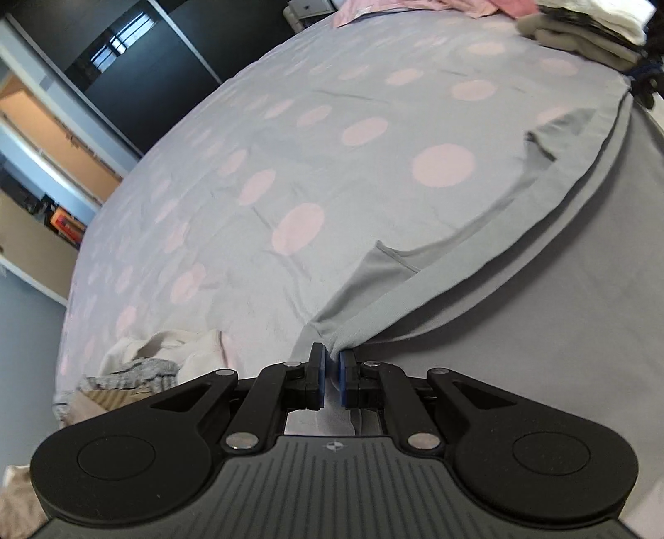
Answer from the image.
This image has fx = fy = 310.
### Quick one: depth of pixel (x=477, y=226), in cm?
approx. 25.2 centimeters

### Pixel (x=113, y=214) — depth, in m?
approx. 0.880 meters

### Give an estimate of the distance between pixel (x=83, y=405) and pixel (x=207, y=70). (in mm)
approx. 2217 millimeters

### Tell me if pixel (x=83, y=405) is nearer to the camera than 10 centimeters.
nope

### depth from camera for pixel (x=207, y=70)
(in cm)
approx. 167.9 centimeters

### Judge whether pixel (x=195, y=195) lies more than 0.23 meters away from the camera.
yep

